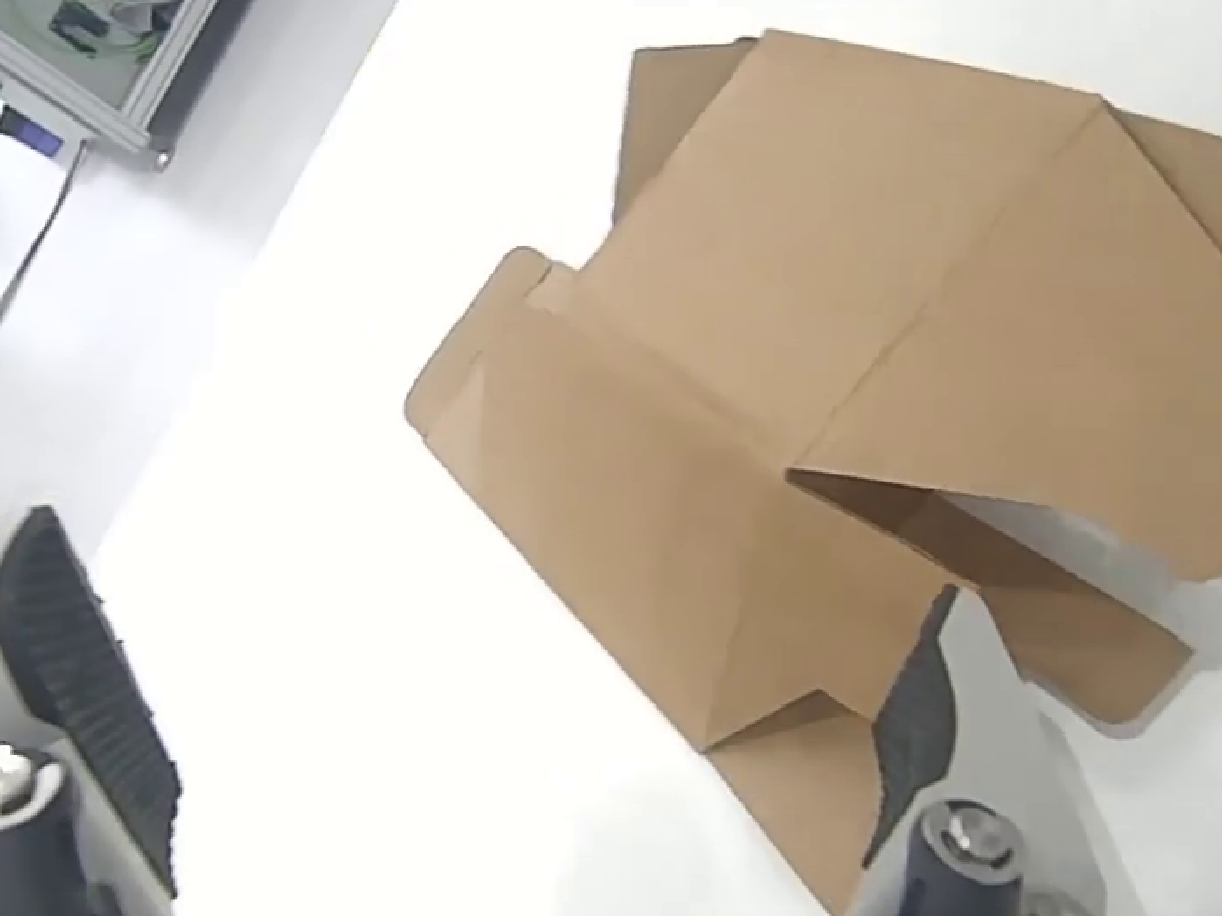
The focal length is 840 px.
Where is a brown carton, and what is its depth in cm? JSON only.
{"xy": [874, 285], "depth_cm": 14.3}
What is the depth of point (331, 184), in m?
0.440
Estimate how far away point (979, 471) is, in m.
0.124
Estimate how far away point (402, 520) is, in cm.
31.7
